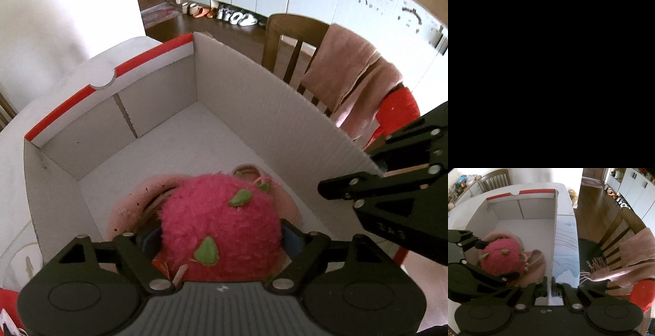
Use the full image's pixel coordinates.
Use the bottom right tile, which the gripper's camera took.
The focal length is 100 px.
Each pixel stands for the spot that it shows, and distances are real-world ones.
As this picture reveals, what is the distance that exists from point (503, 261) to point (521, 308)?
0.118 metres

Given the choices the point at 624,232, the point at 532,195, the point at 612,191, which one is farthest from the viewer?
the point at 612,191

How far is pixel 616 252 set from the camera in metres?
0.474

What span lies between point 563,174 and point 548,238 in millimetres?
1100

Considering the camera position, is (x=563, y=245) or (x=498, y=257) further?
(x=563, y=245)

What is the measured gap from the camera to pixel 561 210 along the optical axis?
30.9 centimetres

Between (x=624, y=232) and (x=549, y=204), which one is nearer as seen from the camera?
(x=549, y=204)

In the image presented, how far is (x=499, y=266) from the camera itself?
146 millimetres

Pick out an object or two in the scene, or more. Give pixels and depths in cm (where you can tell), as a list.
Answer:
- red cloth [642,294]
- pink scarf [629,263]: 32.4 cm
- wooden chair [620,229]: 117.9 cm

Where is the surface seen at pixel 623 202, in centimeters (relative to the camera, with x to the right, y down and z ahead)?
(155.4, -114.1, 134.3)

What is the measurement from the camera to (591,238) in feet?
3.633

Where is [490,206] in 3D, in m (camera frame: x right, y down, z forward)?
(-0.184, -0.156, 0.228)

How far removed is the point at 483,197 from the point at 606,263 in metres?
0.892

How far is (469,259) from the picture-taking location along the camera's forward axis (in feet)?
0.605

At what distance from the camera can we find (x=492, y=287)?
0.318ft

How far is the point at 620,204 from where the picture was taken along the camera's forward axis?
1399 millimetres

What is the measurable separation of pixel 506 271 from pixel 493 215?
0.733 ft

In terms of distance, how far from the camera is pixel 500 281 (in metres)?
0.114
